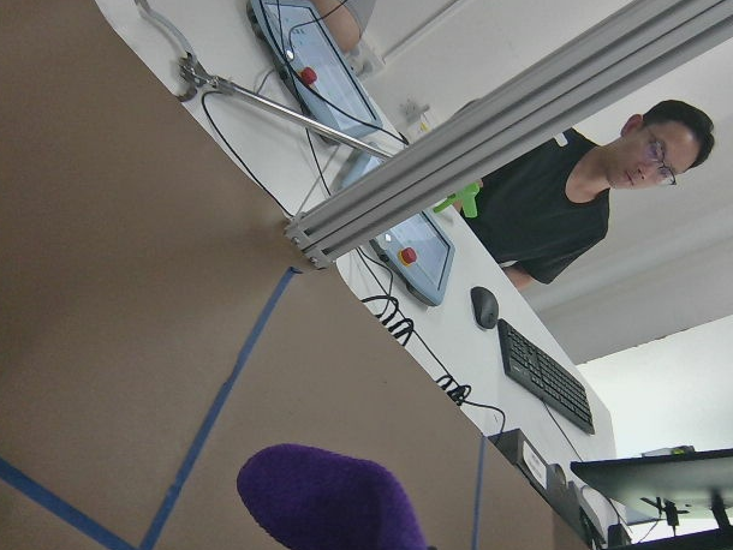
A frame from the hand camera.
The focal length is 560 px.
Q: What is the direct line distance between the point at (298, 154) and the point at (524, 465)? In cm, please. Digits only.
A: 67.0
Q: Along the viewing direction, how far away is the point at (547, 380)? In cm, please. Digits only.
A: 134.3
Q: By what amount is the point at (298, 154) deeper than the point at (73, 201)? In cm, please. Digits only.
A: 48.9
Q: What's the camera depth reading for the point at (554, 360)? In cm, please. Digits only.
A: 143.1
